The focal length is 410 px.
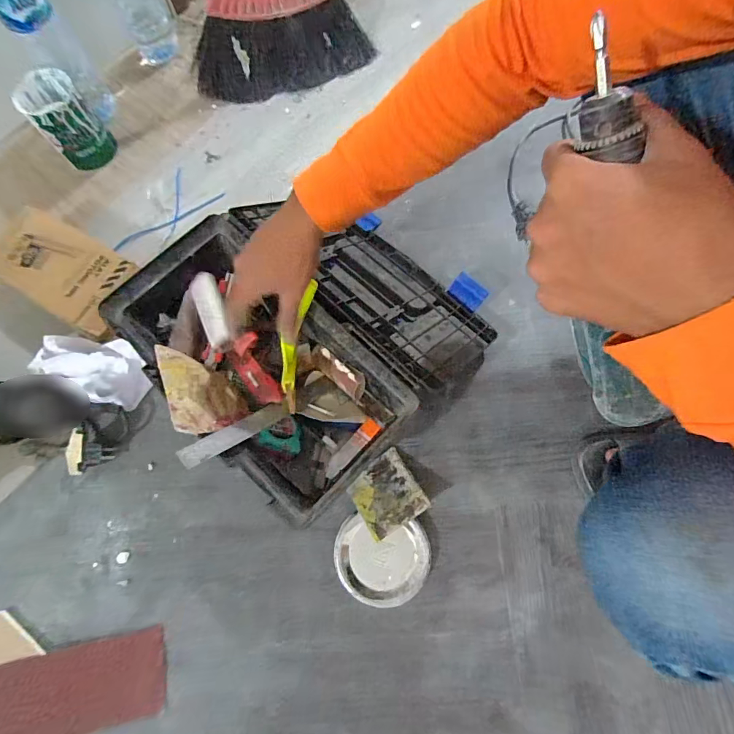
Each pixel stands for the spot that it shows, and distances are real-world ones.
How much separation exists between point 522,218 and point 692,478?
56.3 cm

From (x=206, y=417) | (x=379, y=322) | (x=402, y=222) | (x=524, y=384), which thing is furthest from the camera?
(x=402, y=222)

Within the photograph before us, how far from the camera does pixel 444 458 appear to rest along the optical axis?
0.610m

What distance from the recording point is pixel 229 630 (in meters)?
0.550

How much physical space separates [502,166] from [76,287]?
740mm

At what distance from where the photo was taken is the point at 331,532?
0.574m

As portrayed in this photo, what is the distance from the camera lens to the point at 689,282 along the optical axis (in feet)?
0.599

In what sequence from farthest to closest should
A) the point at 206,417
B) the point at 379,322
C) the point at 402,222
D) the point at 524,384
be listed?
the point at 402,222
the point at 524,384
the point at 379,322
the point at 206,417

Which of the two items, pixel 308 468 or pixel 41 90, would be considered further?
pixel 41 90

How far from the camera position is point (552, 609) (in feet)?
1.745

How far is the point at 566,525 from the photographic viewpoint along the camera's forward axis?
0.562 meters

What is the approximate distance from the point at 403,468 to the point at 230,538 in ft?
0.865

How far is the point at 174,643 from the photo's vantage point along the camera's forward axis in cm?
54.2

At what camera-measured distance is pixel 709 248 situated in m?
0.179

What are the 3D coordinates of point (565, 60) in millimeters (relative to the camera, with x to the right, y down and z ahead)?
(146, -225, 304)

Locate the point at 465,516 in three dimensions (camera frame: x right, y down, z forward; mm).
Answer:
(138, 209, 579)

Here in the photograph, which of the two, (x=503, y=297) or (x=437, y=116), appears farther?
(x=503, y=297)

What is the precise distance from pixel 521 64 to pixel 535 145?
0.479 m

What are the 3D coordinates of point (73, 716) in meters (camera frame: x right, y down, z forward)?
(-0.365, 0.434, 0.512)

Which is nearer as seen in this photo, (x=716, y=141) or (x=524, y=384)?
(x=716, y=141)

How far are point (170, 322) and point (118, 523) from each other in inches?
11.79

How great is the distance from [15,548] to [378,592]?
52.2 cm

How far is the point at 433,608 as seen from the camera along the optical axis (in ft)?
1.801
